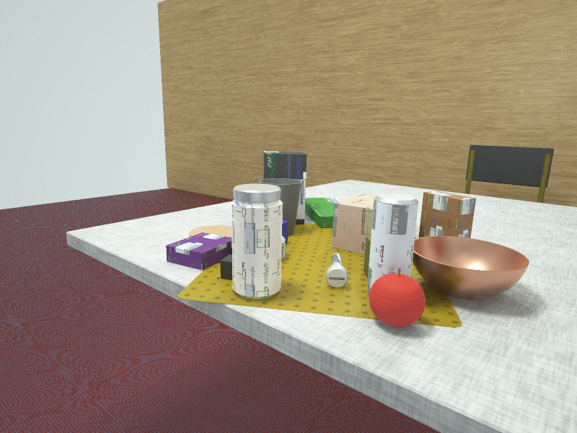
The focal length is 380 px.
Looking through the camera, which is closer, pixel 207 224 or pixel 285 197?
pixel 285 197

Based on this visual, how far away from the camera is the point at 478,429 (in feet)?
0.961

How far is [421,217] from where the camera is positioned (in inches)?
29.41

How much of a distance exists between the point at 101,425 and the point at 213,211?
82.2 cm

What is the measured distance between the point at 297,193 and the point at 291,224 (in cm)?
6.5

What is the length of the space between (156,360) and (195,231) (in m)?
1.008

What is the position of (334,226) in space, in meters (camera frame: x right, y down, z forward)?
(0.083, 0.019, 0.685)

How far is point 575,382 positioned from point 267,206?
344 millimetres

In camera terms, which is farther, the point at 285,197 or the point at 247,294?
the point at 285,197

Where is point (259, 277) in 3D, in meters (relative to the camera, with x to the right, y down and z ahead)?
(-0.036, 0.076, 0.470)

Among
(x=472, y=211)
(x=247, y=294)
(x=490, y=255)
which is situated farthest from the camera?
(x=472, y=211)

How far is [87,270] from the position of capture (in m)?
2.433

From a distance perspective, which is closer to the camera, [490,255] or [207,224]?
[490,255]

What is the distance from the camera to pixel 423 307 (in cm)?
40.9

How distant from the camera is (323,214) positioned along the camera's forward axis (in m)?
0.836

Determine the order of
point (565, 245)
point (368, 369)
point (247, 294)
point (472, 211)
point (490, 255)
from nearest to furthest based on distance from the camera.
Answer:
point (368, 369), point (247, 294), point (490, 255), point (472, 211), point (565, 245)

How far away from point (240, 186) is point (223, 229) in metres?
0.322

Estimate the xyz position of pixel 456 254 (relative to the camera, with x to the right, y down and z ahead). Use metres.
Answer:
(0.256, 0.058, 0.578)

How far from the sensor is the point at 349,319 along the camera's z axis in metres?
0.439

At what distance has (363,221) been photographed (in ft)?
2.130

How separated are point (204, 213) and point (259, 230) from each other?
516 millimetres

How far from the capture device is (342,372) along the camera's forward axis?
1.212 ft

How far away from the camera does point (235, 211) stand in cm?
46.2
